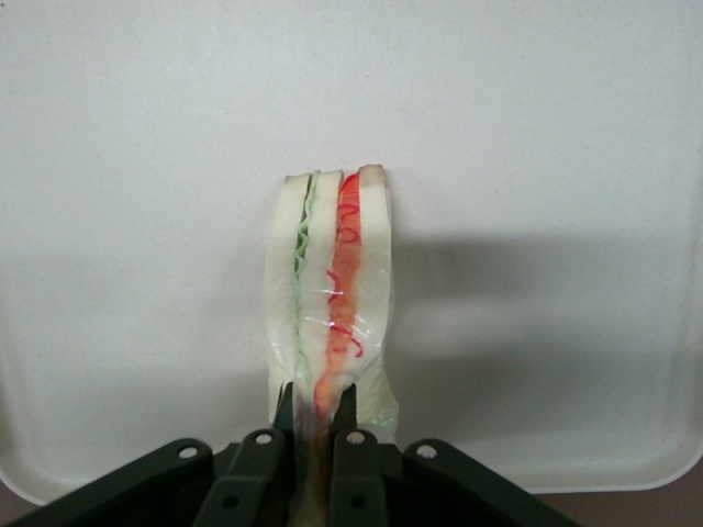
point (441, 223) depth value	0.203 m
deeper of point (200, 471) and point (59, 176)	Point (59, 176)
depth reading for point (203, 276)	0.212 m
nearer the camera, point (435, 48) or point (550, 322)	Point (435, 48)
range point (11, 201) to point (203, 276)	0.098 m
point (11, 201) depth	0.204 m
